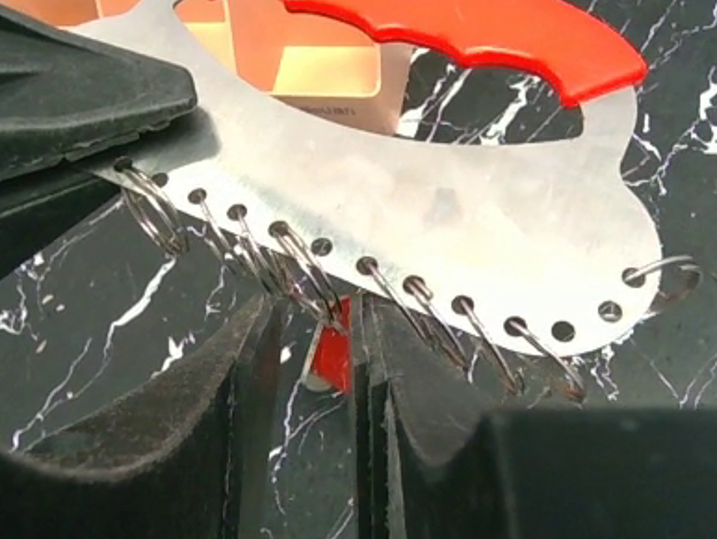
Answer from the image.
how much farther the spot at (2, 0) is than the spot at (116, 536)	37.1 centimetres
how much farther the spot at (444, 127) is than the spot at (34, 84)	23.8 centimetres
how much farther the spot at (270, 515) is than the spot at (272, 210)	19.7 centimetres
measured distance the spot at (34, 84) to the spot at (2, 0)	32.0 centimetres
